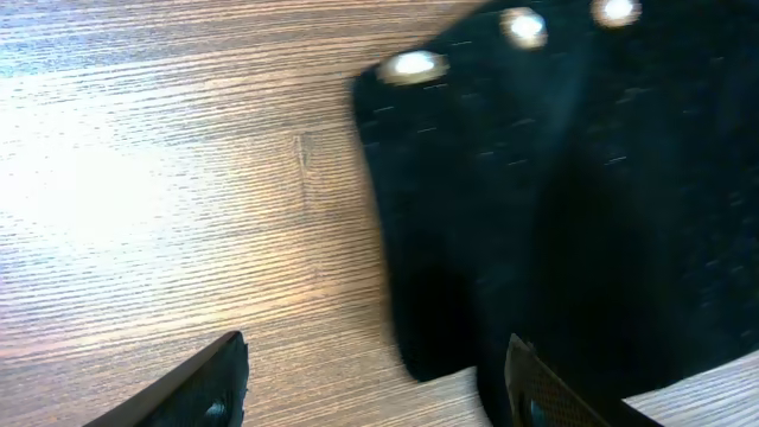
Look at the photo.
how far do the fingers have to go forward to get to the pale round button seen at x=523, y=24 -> around 185 mm
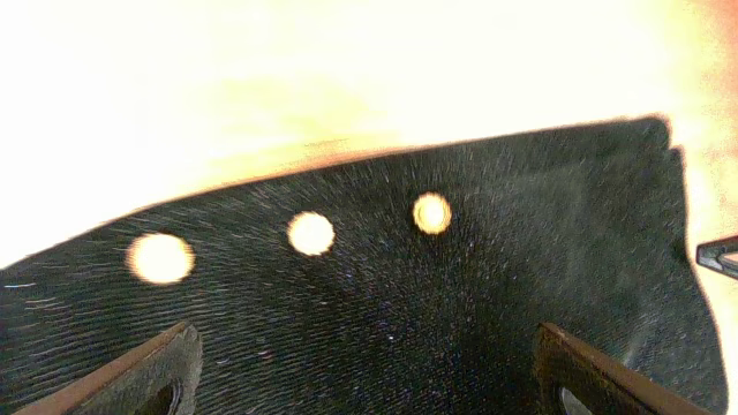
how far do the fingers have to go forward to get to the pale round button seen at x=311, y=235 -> around 117 mm
